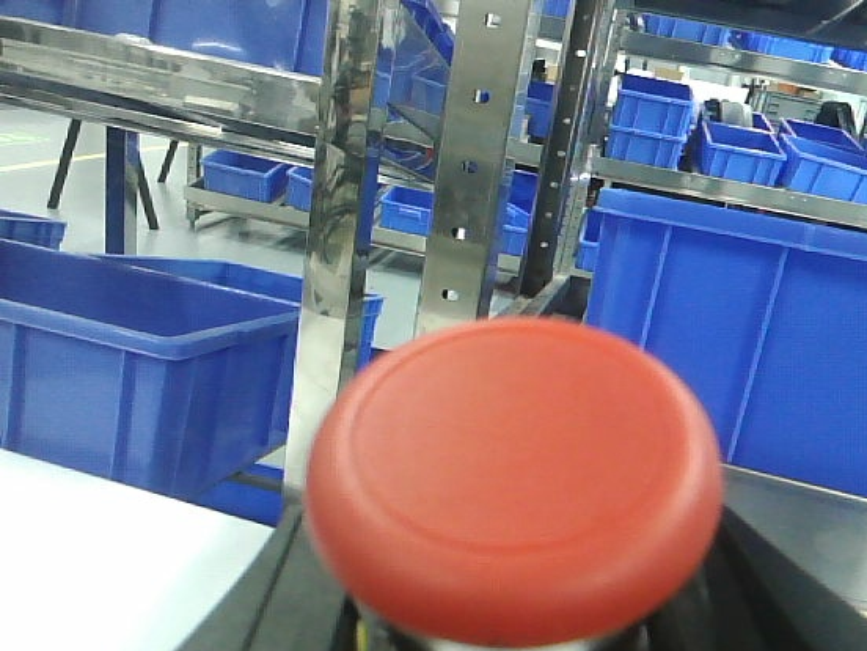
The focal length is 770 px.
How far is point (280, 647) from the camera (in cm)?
8.8
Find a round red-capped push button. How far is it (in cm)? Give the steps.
Pixel: (514, 478)
Edges: (308, 473), (721, 492)
Size in pixels = sqrt((721 - 308)^2 + (492 - 473)^2) = 413 px
True size: about 4.2 cm
Depth = focal length * true size / size in pixels = 770 * 4.2 / 413 = 7.8 cm
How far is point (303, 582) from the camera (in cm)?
9.8
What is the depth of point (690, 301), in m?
0.46
